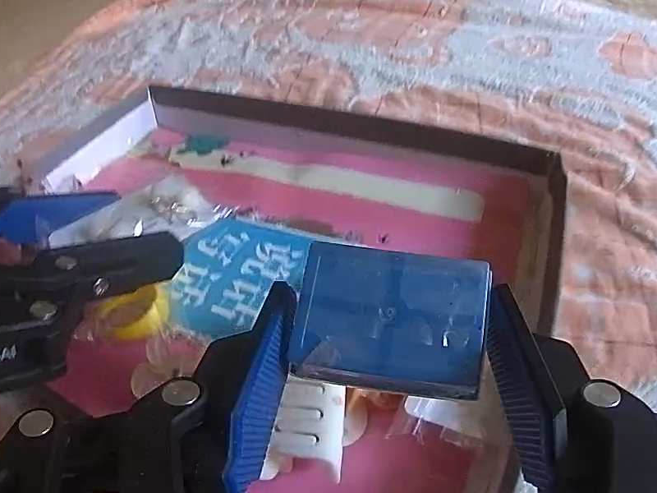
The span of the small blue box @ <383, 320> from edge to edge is 4 cm.
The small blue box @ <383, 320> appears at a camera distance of 10 cm.
